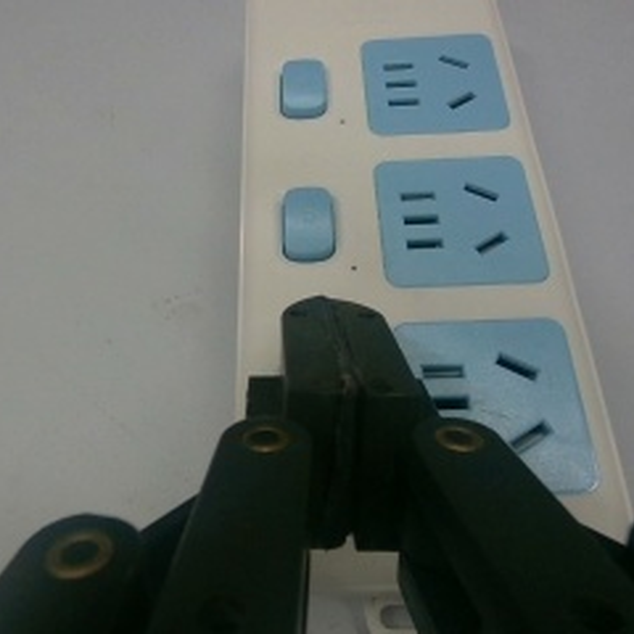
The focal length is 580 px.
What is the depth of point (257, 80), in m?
0.150
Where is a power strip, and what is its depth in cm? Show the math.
Position in the image: (455, 239)
Edges: (241, 269), (569, 269)
Size in the image = 569 - 241 = 328 px
Real size ~ 6.9 cm
Distance = focal length * real size / size in the image = 580 * 6.9 / 328 = 12.2 cm
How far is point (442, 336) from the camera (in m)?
0.115
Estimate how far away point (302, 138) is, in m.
0.140
